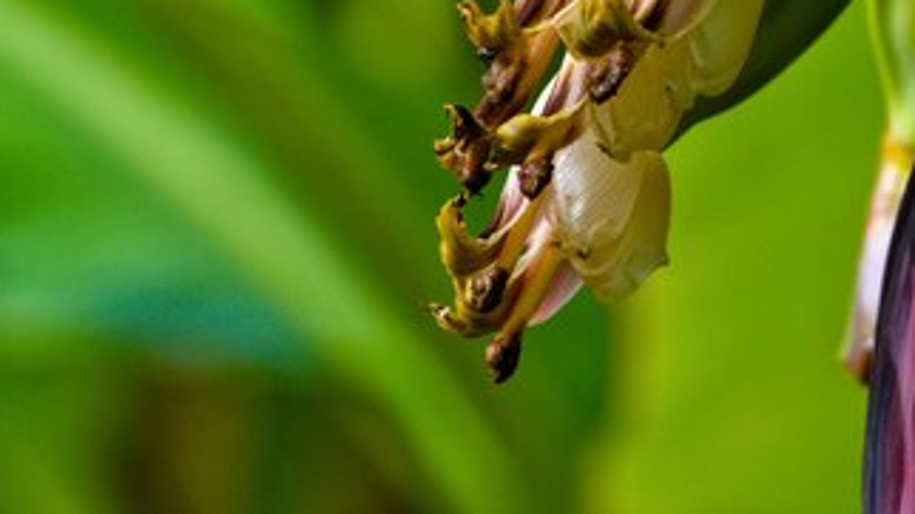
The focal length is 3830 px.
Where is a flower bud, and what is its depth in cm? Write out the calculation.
Location: (609, 217)
Opposite edges: (592, 140), (623, 296)
Span in pixels = sqrt((623 - 592)^2 + (296 - 140)^2) = 159 px
Actual span: about 2.4 cm
Distance from the camera = focal length * actual span / span in pixels = 3830 * 2.4 / 159 = 57.8 cm
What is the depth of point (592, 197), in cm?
58.1
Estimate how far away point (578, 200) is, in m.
0.581
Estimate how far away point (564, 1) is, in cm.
57.1
